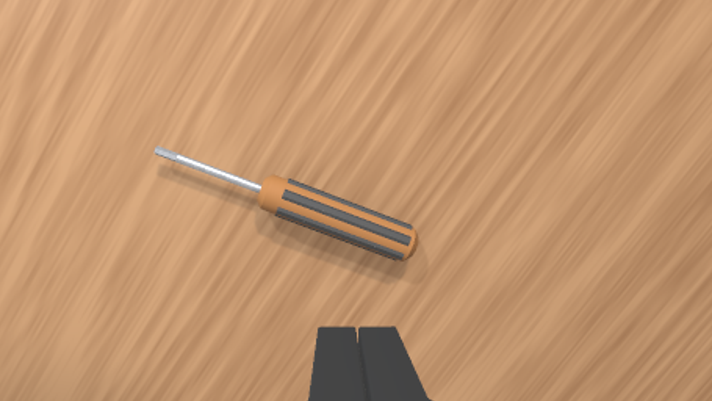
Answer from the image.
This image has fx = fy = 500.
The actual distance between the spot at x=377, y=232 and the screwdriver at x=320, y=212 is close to three centimetres.
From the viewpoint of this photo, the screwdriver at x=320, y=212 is twenty-two centimetres away.
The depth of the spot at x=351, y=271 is twenty-five centimetres.
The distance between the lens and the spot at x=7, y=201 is twenty-three centimetres.
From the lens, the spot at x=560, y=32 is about twenty-four centimetres away.
